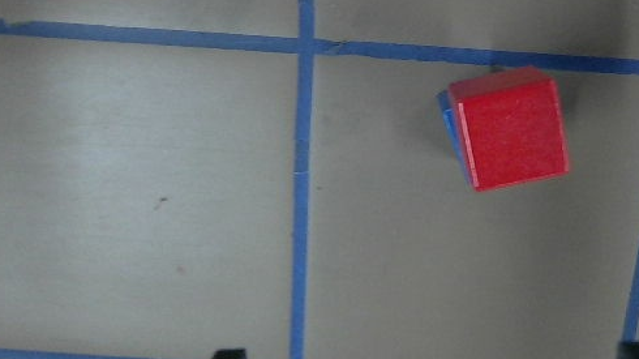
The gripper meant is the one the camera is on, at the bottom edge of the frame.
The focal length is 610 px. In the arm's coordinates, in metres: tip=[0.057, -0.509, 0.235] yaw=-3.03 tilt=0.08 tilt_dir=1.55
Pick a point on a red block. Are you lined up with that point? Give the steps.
Red block: pixel (506, 112)
Spot straight below the gripper: (405, 157)
Error right in the image ≈ 0.049 m
Error up in the image ≈ 0.043 m
Image right, in the arm's axes = (cos(yaw), sin(yaw)) = (cos(-3.03), sin(-3.03)) = (-0.994, -0.111)
Image up, in the arm's axes = (-sin(yaw), cos(yaw)) = (0.111, -0.994)
Move = error right × image right + error up × image up = 0.049 × (-0.994, -0.111) + 0.043 × (0.111, -0.994) = (-0.044, -0.048) m
New position = tip + move = (0.057, -0.509) + (-0.044, -0.048) = (0.013, -0.557) m
Distance to move = √((-0.044)² + (-0.048)²) = 0.065 m
Lined up (within 0.02 m)? 0.065 ≥ 0.02, so no
